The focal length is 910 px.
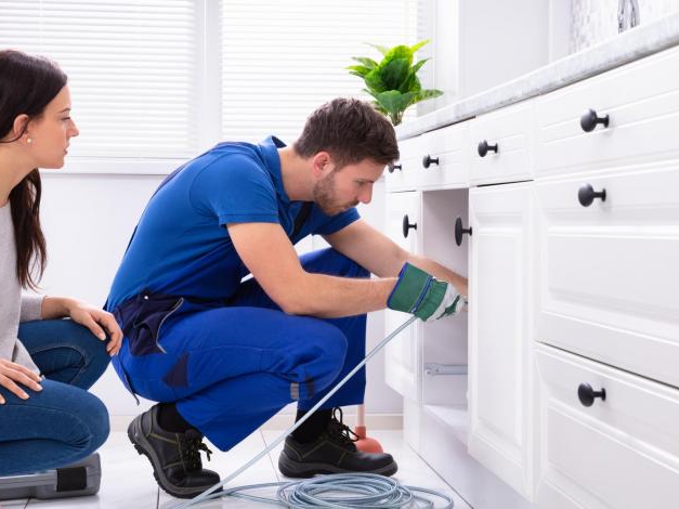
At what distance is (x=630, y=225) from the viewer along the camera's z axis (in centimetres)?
130

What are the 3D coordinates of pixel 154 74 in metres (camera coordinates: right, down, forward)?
(-0.63, -0.62, 3.09)

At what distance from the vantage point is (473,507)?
2159 millimetres

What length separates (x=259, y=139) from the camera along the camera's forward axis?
3.18m

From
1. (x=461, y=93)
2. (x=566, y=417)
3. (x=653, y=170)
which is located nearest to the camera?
(x=653, y=170)

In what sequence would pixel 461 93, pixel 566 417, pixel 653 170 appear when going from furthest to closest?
pixel 461 93, pixel 566 417, pixel 653 170

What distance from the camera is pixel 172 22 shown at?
3087 mm

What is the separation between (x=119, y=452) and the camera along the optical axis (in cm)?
273

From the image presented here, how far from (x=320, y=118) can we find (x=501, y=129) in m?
0.49

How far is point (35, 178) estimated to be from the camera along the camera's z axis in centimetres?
178

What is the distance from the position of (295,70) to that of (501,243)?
62.2 inches

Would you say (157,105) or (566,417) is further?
(157,105)

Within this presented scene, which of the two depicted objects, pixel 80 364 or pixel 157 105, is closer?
pixel 80 364

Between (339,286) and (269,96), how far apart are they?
4.34ft

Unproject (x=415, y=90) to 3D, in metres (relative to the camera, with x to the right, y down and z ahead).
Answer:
(0.24, -0.51, 2.87)

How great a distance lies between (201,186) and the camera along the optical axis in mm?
2067

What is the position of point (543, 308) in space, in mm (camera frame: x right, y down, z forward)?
(352, 93, 1600)

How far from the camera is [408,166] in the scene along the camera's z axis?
247 centimetres

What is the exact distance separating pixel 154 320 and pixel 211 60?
134 centimetres

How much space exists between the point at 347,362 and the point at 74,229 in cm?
110

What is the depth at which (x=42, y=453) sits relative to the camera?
5.37ft

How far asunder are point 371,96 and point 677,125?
1.93 m

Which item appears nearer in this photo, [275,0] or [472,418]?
[472,418]
